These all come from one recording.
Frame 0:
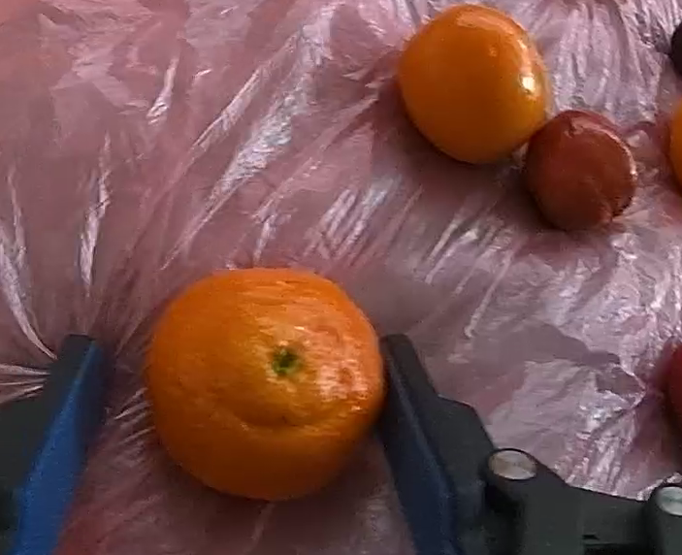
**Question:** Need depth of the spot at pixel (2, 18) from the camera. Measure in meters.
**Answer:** approximately 0.131 m

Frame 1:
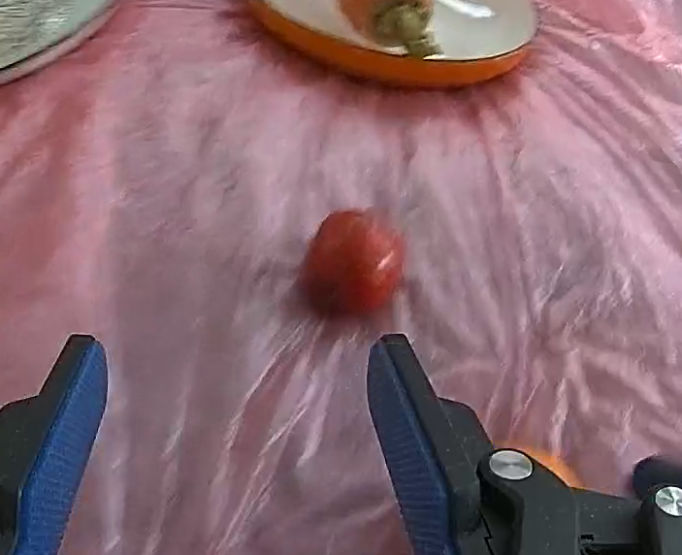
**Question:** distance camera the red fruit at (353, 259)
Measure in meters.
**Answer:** approximately 0.185 m

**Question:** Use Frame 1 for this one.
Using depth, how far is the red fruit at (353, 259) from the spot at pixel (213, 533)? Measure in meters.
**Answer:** approximately 0.091 m

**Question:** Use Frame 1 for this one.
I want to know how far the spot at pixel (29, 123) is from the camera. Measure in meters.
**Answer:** approximately 0.204 m

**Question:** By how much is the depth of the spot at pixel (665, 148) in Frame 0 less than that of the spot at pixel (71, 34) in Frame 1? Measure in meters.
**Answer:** 0.063 m

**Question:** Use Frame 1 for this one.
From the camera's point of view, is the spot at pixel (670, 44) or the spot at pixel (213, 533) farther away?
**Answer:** the spot at pixel (670, 44)

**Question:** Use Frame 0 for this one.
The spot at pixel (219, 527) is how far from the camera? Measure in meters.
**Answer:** approximately 0.102 m

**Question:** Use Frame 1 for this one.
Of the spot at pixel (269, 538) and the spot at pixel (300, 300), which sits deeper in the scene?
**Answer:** the spot at pixel (300, 300)

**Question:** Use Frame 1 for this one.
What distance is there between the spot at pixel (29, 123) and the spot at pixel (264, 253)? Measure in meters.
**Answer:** approximately 0.108 m

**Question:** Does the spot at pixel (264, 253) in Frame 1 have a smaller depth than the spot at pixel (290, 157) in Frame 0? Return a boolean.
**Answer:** false

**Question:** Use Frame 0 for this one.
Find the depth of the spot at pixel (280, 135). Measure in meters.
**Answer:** approximately 0.135 m

